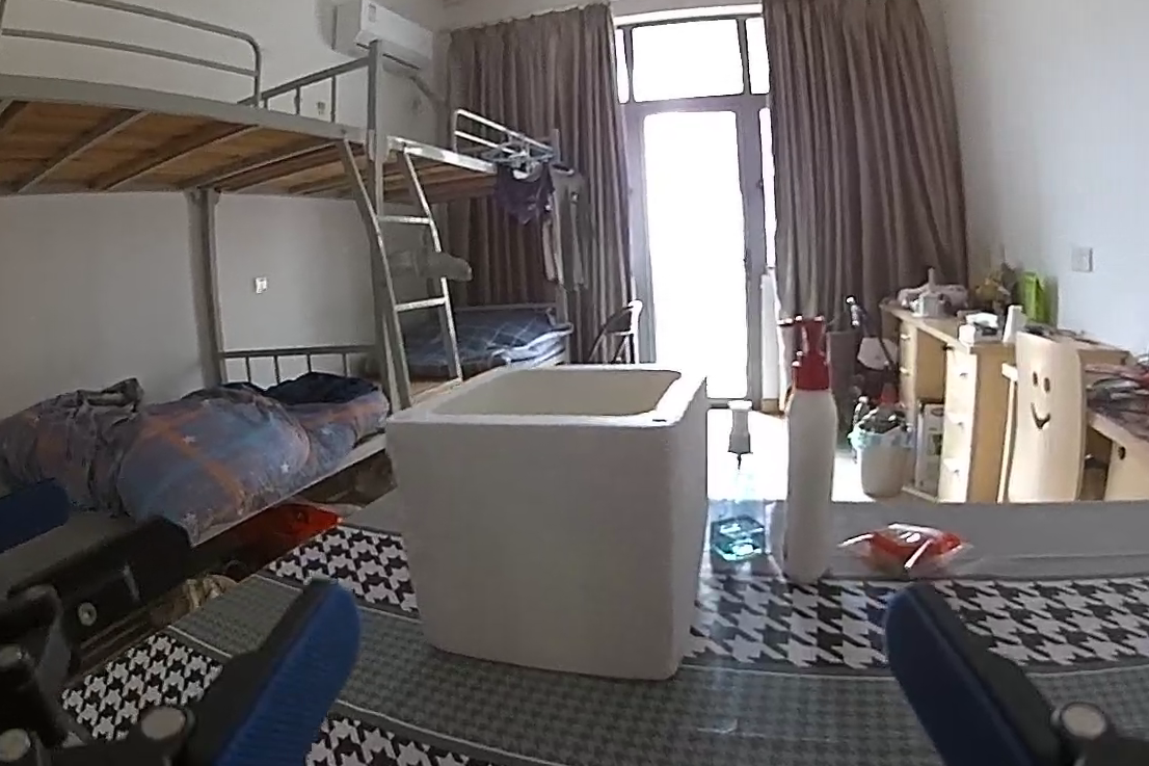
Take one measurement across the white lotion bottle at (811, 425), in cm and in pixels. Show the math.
Actual size ≈ 19.9 cm
Edges: (807, 583), (815, 317)
Size in the image = √((815 - 807)² + (583 - 317)²) = 266 px
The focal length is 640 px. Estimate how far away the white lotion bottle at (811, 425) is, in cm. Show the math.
Distance = focal length × actual size / size in the image = 640 × 19.9 / 266 = 47.9 cm
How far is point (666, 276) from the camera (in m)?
4.055
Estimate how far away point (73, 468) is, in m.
1.294
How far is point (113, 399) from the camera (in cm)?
166.0
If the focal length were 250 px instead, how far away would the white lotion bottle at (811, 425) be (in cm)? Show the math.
Distance = focal length × actual size / size in the image = 250 × 19.9 / 266 = 18.7 cm
